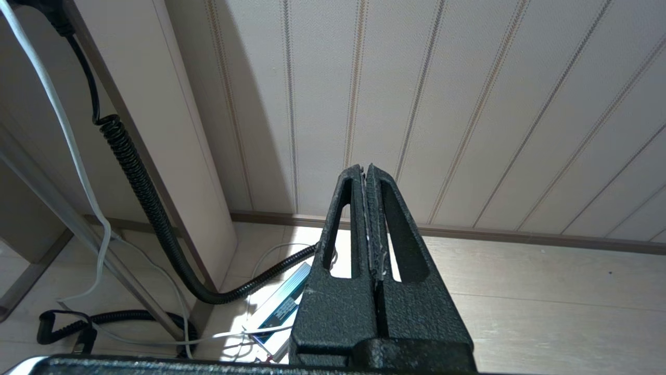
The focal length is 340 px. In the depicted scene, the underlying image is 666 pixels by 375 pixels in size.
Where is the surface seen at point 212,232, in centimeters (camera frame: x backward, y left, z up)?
(-74.5, 27.2, -9.5)

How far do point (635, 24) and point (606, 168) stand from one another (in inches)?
12.50

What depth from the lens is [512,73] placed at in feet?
1.848

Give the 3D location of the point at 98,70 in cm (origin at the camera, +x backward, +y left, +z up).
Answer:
(-36.9, 26.3, 13.3)

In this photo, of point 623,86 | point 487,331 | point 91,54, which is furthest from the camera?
point 487,331

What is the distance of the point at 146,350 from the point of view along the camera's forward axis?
0.733 m

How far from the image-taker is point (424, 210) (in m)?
0.875

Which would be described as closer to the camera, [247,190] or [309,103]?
[309,103]

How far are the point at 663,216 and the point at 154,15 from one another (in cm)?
114.6

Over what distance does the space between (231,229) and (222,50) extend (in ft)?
1.548

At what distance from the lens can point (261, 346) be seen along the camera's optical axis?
70.8cm

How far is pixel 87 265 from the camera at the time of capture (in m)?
0.864

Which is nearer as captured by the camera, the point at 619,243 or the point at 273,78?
the point at 273,78

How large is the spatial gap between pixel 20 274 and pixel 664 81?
1426mm

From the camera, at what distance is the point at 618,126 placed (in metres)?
0.618

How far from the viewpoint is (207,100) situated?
26.99 inches

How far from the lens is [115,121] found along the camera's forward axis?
1.275 feet

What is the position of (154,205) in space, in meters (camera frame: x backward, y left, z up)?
(-0.482, 0.260, -0.023)

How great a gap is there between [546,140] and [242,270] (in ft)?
2.526

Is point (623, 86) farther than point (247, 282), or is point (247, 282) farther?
point (247, 282)

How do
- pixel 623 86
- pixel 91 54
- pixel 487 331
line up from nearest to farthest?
1. pixel 91 54
2. pixel 623 86
3. pixel 487 331

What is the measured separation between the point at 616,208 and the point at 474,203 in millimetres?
330

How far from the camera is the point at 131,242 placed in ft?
3.091
